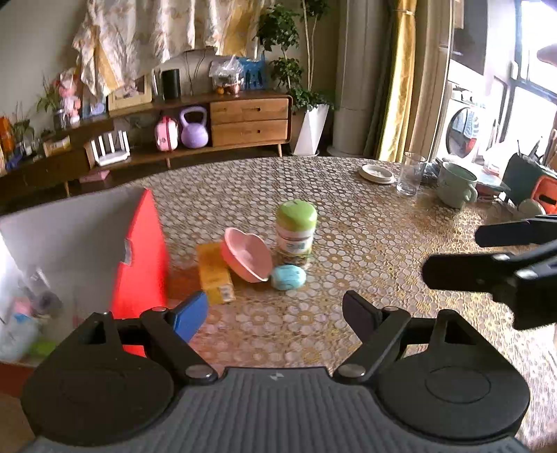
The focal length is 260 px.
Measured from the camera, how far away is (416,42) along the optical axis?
1.180 metres

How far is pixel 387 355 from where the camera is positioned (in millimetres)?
68

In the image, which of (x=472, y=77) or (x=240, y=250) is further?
(x=472, y=77)

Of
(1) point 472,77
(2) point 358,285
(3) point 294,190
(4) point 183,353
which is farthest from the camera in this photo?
(1) point 472,77

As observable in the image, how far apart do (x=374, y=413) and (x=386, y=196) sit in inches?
19.34

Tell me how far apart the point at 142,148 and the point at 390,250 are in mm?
1786

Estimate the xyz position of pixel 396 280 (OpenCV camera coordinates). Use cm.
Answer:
(15.5, 6.2, 30.6)

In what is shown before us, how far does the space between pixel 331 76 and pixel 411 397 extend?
2.008 meters

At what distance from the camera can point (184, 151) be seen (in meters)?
1.526

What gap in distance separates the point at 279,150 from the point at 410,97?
998mm

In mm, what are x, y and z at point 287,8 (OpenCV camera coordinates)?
(79, -1491, 1268)

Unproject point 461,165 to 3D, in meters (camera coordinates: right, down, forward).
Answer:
(0.428, -0.153, 0.476)

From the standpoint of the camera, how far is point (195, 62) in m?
1.479

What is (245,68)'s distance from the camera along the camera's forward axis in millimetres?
1556

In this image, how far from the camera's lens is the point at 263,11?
1.252m

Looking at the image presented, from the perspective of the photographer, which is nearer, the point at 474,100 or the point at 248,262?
the point at 248,262

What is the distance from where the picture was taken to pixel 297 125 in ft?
5.466

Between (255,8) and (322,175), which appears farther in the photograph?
(255,8)

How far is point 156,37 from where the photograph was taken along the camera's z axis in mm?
1153

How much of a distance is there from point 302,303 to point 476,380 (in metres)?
0.241

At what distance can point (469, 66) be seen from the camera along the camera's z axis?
130.0cm

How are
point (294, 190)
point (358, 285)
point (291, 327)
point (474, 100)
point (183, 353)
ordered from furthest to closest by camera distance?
1. point (474, 100)
2. point (294, 190)
3. point (358, 285)
4. point (291, 327)
5. point (183, 353)

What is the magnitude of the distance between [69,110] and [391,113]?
2184 mm
